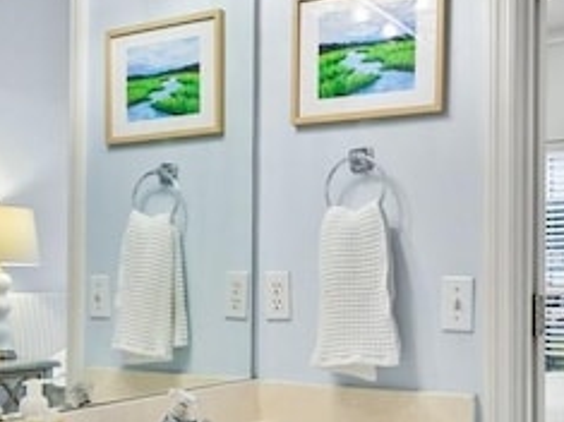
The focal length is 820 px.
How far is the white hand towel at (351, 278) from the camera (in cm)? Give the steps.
Edges: (368, 201), (368, 379)
Real size: about 39.0 cm
Size in pixels = 379 - 201 = 178 px
Distance = focal length * real size / size in pixels = 820 * 39.0 / 178 = 179.7 cm
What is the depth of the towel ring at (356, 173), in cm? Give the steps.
Edges: (325, 176), (387, 177)
Real size: about 13.9 cm
Size in pixels = sqrt((387 - 325)^2 + (177 - 176)^2) = 62 px
Distance = focal length * real size / size in pixels = 820 * 13.9 / 62 = 183.8 cm
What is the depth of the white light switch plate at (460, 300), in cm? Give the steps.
Edges: (458, 275), (456, 332)
Real size: about 12.1 cm
Size in pixels = sqrt((458 - 456)^2 + (332 - 275)^2) = 57 px
Distance = focal length * real size / size in pixels = 820 * 12.1 / 57 = 174.1 cm
